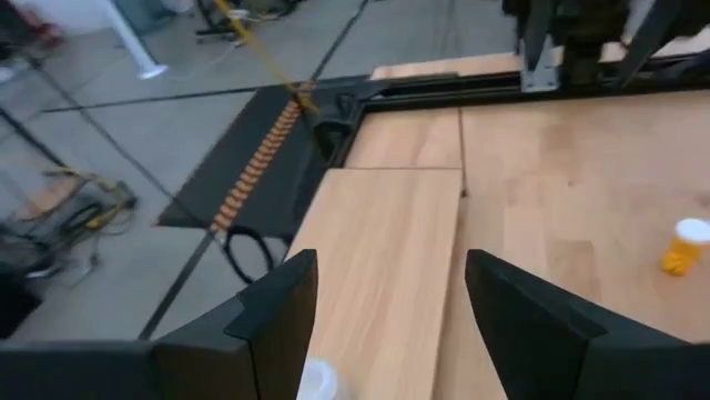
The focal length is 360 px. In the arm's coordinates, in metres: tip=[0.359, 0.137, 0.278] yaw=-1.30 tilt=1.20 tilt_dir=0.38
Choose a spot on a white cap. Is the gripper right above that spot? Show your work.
White cap: pixel (691, 228)
Going straight down, the gripper lands: below the picture
Offset right in the picture ≈ 0.243 m
Offset up in the picture ≈ 0.154 m
Picture right, in the arm's axes = (cos(yaw), sin(yaw)) = (cos(-1.30), sin(-1.30)) = (0.267, -0.964)
Picture up, in the arm's axes = (-sin(yaw), cos(yaw)) = (0.964, 0.267)
Move = offset right × picture right + offset up × picture up = 0.243 × (0.267, -0.964) + 0.154 × (0.964, 0.267) = (0.213, -0.193) m
Target = tip + move = (0.359, 0.137) + (0.213, -0.193) = (0.572, -0.056) m
Length of the move = √(0.213² + (-0.193)²) = 0.287 m
Lined up (within 0.02 m)? 0.287 ≥ 0.02, so no
